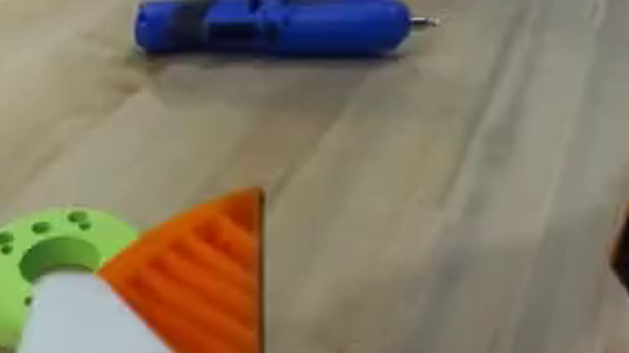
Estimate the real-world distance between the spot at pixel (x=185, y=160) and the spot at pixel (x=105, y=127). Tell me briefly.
6.5 centimeters
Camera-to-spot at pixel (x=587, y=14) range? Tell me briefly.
72.0 centimeters from the camera.
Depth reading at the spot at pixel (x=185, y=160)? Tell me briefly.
Somewhere near 49.7 centimeters.
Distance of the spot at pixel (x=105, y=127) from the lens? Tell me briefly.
52.1 centimeters.
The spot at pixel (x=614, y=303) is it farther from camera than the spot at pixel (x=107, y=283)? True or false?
true
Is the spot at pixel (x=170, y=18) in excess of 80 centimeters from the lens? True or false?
false
